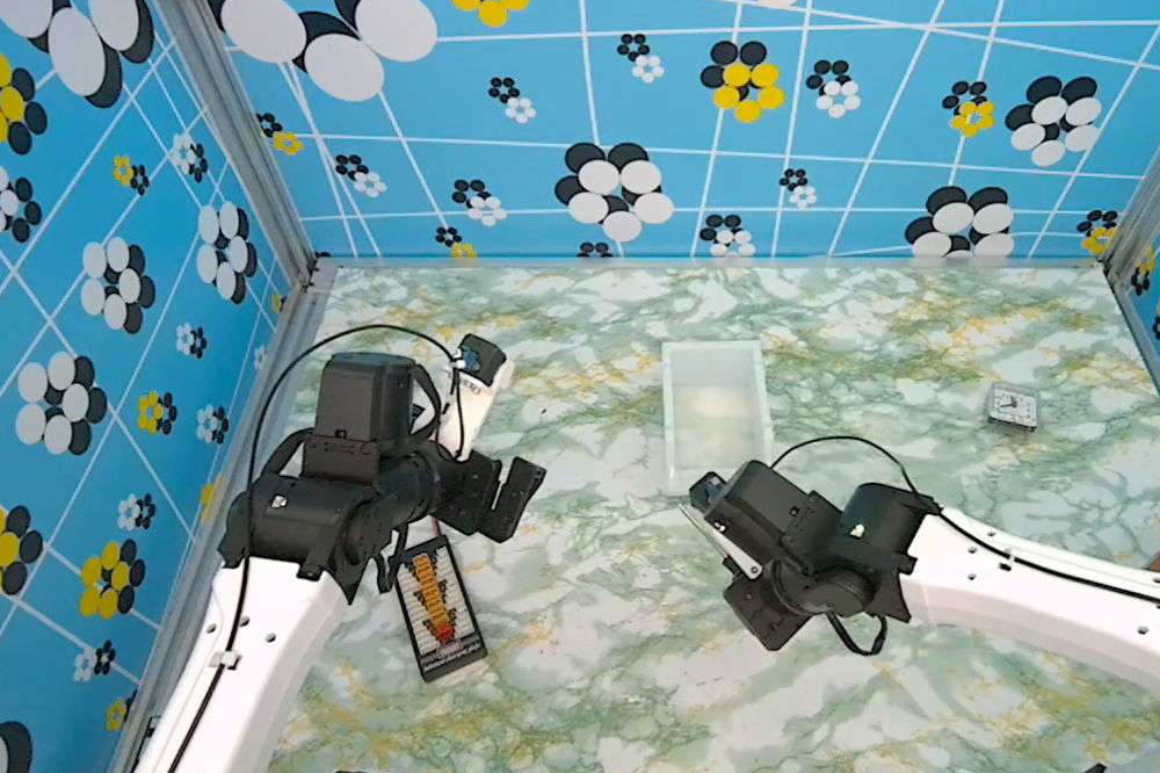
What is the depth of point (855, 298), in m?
1.19
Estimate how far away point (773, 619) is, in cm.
71.6
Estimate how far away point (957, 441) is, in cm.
104.2
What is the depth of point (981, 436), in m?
1.04
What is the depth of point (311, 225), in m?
1.23
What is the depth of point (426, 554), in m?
0.92
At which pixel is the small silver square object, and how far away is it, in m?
(1013, 405), 1.042 m
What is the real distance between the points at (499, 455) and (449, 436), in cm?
35.6
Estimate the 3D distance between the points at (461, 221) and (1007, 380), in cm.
77.2
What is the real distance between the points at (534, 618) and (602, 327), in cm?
40.4
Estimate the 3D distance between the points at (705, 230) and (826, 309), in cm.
20.7
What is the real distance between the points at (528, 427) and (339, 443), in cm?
50.0
